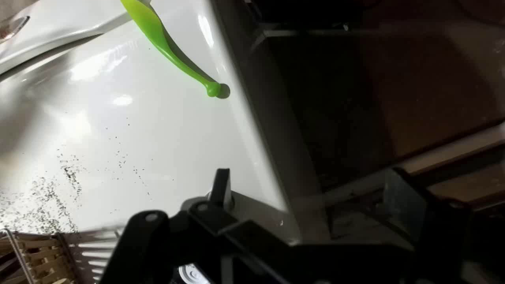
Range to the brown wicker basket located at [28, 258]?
~34.2 centimetres

